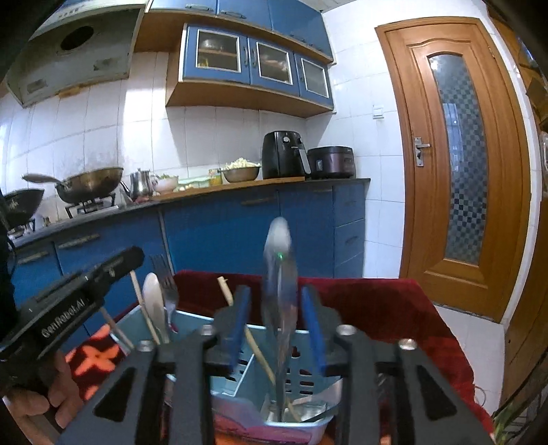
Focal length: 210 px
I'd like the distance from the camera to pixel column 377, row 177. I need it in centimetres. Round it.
Roughly 122 cm from the viewpoint.
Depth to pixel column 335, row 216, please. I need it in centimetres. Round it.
About 112 cm.
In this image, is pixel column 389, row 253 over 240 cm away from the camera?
No
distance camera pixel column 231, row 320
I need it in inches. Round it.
Looks like 3 in.
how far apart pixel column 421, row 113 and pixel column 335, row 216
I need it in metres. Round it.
My estimate is 0.86 m.
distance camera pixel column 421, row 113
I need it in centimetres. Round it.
84 cm, roughly.
